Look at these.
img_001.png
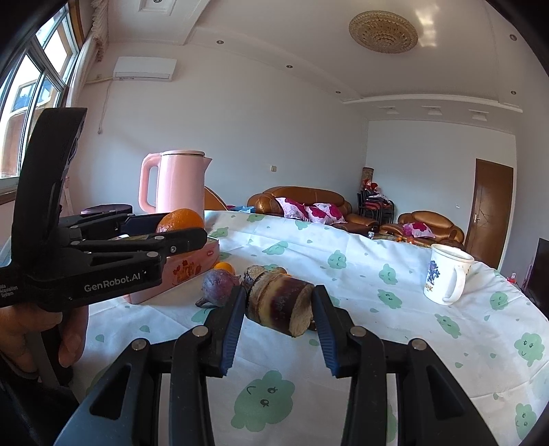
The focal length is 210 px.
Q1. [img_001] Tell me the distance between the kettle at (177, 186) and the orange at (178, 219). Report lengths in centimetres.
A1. approx. 35.7 centimetres

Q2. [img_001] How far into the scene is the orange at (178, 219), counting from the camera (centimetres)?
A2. approx. 16.2 centimetres

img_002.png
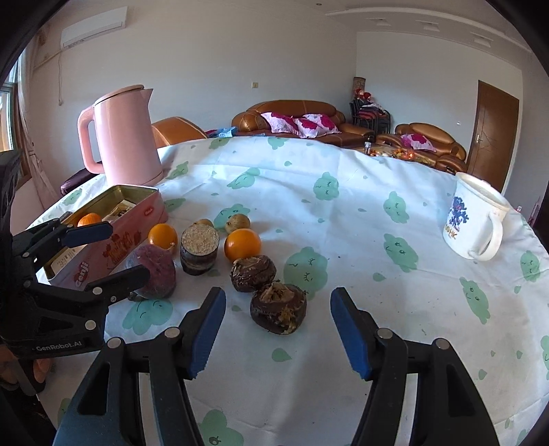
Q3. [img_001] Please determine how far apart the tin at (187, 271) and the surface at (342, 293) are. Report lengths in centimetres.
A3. approx. 24.9 centimetres

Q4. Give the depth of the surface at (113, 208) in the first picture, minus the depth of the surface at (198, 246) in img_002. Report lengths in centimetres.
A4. 147.3 centimetres

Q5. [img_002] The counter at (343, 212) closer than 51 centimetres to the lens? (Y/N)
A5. Y

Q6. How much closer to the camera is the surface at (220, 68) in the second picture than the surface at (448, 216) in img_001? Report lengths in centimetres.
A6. 105.5 centimetres

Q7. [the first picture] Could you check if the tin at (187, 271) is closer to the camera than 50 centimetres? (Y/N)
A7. Y

